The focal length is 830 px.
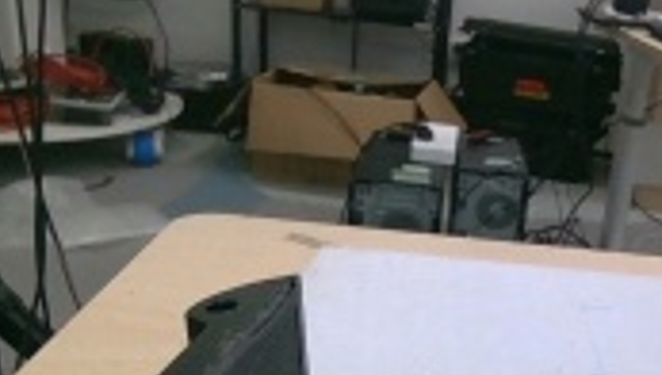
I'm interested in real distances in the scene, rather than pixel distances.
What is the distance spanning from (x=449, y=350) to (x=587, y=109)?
99.60 inches

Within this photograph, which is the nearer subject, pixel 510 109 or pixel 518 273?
pixel 518 273

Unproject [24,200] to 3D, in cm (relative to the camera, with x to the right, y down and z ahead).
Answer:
(-77.7, 4.7, 240.6)

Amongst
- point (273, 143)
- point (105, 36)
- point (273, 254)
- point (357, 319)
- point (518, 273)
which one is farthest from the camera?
point (105, 36)

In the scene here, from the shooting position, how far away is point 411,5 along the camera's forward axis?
2967 mm

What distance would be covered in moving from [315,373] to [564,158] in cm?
261.0

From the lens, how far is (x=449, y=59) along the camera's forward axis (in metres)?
3.05

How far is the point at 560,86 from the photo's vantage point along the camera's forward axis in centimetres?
272.8

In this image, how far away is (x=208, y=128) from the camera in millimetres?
3182

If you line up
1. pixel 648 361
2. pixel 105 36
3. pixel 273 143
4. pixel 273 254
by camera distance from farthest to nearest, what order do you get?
pixel 105 36 → pixel 273 143 → pixel 273 254 → pixel 648 361

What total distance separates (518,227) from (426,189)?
0.30 meters

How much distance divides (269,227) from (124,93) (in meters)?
2.40

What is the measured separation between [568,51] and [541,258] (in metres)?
2.39

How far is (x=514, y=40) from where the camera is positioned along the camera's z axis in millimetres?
2765

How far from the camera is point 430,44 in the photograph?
3.08 metres

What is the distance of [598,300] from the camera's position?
1.255 feet

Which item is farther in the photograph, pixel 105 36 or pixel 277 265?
pixel 105 36

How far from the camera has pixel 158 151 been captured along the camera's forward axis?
2846mm

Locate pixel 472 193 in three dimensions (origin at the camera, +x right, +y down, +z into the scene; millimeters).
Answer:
(294, 10, 1718)

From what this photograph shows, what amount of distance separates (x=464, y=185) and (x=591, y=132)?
119.2 cm

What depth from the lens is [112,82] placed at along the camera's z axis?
2.89 m

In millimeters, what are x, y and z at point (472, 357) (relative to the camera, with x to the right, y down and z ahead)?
(57, 69, 330)
